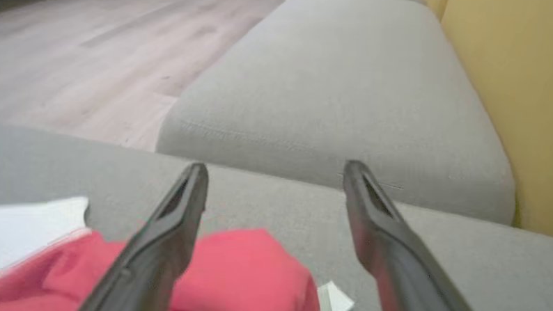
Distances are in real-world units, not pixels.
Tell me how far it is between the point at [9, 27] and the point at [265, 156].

2008 mm

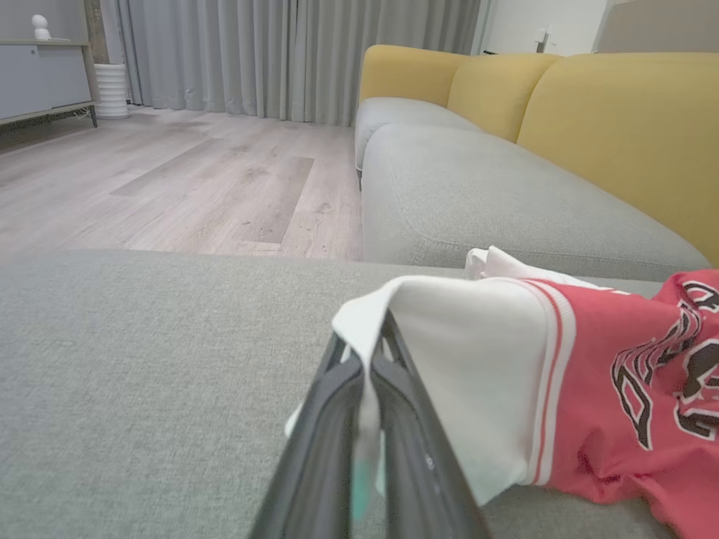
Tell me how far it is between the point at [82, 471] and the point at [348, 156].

2332 mm

